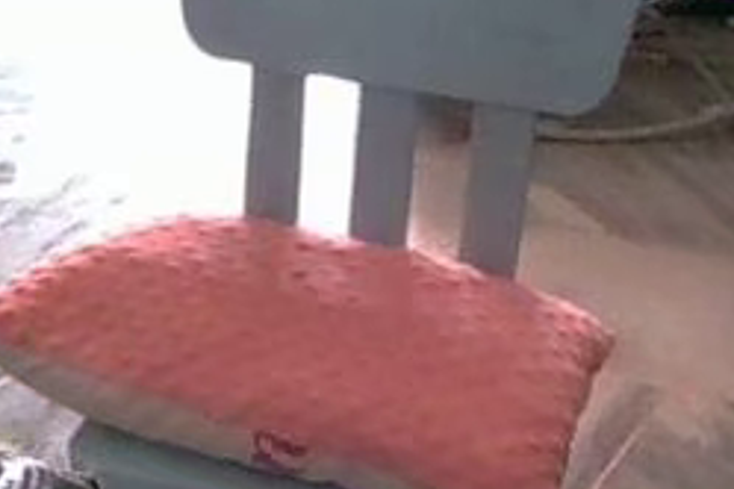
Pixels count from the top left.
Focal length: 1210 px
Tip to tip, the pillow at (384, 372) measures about 15.6 inches.
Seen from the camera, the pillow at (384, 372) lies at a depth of 30.9 inches.
